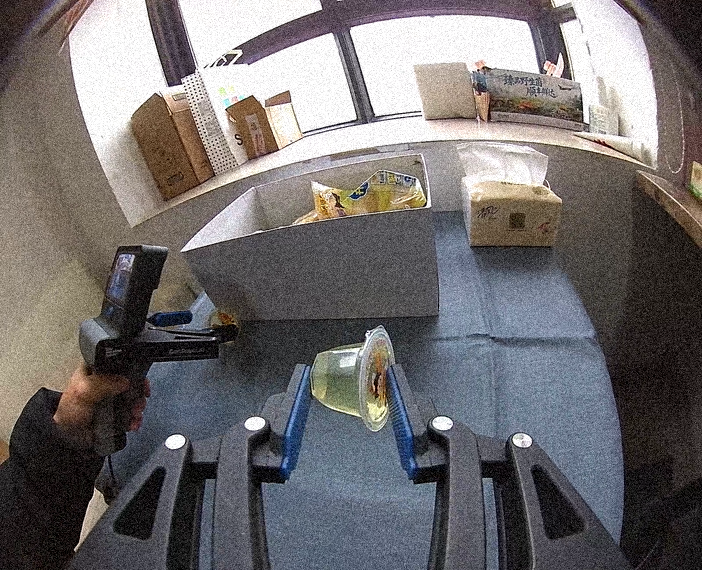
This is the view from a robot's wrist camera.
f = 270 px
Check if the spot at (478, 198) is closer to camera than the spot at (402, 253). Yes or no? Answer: No.
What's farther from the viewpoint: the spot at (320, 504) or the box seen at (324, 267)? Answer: box seen at (324, 267)
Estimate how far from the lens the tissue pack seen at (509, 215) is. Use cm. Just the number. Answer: 28.9
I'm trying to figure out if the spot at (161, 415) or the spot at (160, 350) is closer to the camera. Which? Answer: spot at (160, 350)
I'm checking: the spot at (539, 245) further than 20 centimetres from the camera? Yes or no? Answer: Yes.
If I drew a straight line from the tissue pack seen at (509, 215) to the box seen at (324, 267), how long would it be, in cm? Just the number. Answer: 24.7
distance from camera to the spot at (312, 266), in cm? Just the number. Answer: 25.8
